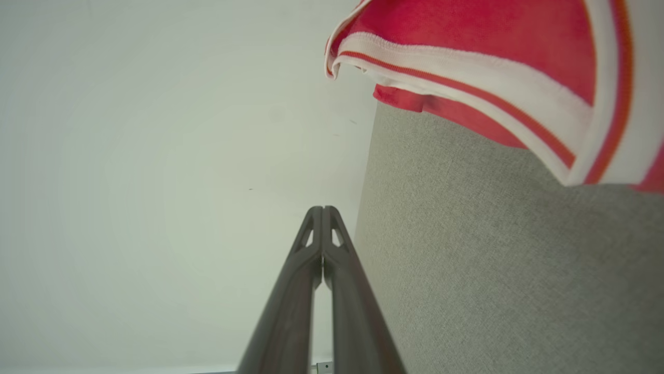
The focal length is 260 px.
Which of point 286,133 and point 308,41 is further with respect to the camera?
point 286,133

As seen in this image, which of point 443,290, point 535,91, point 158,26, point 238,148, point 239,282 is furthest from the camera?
point 239,282

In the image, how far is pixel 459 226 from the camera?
182mm

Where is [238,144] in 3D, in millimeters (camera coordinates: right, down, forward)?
(-199, -90, 543)

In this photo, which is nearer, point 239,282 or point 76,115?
point 76,115

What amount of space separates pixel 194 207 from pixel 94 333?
503mm

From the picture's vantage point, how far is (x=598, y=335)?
0.100 metres

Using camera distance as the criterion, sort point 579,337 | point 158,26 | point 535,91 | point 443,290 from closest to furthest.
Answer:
point 535,91, point 579,337, point 443,290, point 158,26

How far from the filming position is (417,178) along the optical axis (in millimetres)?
246

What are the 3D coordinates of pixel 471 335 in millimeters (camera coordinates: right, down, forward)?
(96, 102, 171)

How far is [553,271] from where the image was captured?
0.119 meters

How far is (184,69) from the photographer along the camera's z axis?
457 millimetres

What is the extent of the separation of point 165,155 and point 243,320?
1.613ft

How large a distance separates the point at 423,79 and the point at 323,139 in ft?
1.471

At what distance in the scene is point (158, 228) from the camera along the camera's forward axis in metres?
0.574

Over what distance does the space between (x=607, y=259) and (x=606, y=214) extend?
0.72 inches

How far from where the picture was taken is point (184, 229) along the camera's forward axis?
584 millimetres

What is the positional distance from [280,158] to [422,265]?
1.367 ft

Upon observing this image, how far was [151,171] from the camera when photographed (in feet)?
1.760

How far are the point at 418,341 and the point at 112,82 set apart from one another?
0.624m

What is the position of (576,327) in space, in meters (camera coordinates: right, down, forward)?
(0.110, 0.064, 0.109)

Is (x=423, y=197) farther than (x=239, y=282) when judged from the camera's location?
No

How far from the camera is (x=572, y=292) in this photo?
4.34 inches
